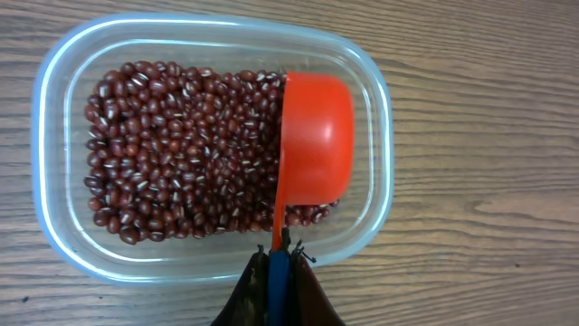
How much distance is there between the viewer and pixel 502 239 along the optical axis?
270 millimetres

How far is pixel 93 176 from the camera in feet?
0.445

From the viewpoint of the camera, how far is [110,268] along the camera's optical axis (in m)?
0.117

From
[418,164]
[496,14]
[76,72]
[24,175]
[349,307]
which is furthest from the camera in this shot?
[496,14]

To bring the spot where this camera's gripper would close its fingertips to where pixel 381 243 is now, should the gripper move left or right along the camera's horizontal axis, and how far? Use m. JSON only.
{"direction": "right", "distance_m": 0.075}

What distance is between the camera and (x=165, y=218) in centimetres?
14.8

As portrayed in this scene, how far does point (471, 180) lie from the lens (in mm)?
261

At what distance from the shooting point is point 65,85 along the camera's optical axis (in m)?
0.116

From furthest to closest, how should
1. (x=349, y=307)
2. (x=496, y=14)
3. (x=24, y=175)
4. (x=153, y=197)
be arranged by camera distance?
(x=496, y=14), (x=349, y=307), (x=24, y=175), (x=153, y=197)

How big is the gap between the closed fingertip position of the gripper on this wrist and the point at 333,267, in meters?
0.140

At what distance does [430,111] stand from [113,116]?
0.233 metres

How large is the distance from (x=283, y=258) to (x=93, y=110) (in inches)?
4.39

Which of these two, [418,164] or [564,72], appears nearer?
[418,164]

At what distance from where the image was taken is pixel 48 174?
4.38 inches

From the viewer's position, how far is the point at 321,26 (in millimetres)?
223

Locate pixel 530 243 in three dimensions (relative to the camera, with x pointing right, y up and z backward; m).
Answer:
(0.234, -0.078, -0.279)

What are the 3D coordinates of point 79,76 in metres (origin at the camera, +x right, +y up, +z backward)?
(-0.086, 0.035, -0.120)

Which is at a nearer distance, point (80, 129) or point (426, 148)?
point (80, 129)

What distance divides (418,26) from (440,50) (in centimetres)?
2.9

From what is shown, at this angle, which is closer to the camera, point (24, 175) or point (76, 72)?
point (76, 72)

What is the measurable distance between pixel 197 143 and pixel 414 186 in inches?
7.07

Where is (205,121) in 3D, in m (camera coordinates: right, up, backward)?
(-0.043, 0.021, -0.156)

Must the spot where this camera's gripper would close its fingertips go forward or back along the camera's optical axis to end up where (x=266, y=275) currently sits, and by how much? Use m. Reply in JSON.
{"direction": "back", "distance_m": 0.019}

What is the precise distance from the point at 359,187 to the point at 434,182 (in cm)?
7.3

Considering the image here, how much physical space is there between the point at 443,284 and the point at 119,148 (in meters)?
0.266

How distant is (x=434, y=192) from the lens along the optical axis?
0.818 ft

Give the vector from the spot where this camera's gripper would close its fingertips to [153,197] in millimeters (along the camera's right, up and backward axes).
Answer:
(-68, 17, -54)
